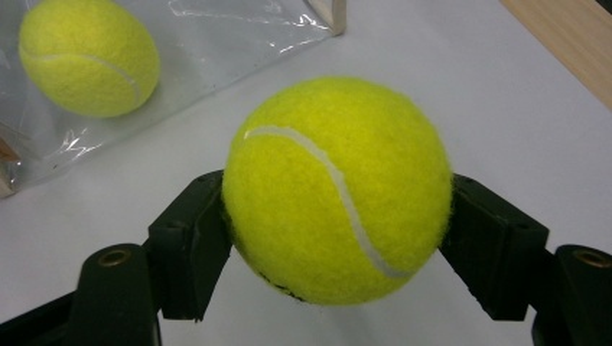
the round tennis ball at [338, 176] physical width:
57 millimeters
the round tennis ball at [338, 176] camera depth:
66 millimeters
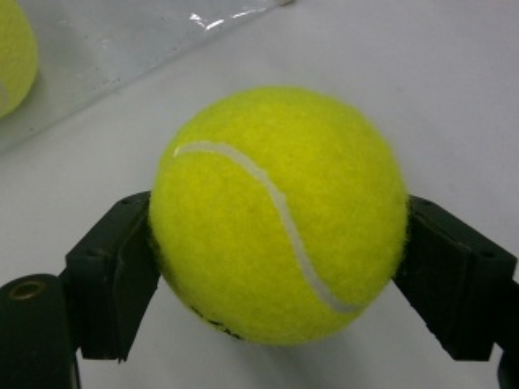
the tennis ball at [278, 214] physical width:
56 millimeters
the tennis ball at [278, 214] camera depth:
66 millimeters
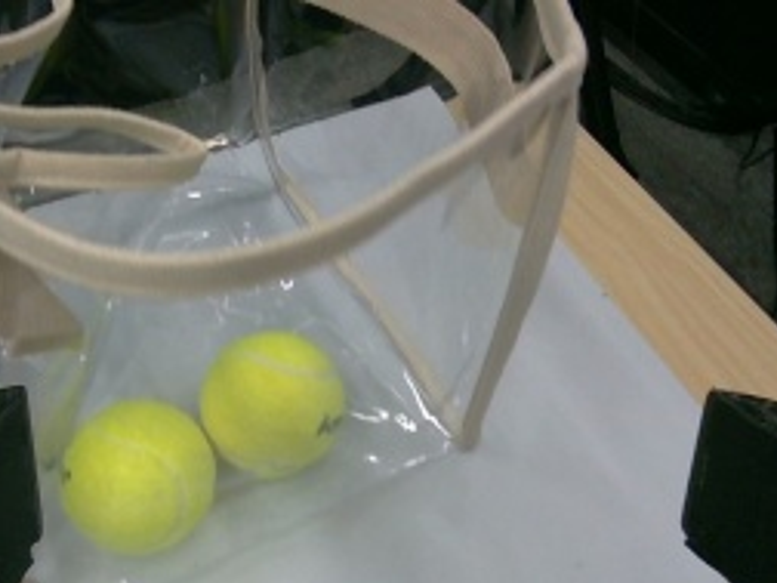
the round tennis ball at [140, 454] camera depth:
267 millimeters
